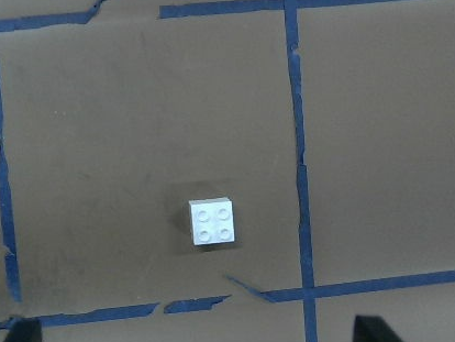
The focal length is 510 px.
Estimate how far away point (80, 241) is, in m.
0.407
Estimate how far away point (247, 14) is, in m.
0.403
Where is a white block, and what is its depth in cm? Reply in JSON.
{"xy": [212, 214], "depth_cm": 39.0}
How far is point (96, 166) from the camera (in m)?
0.404
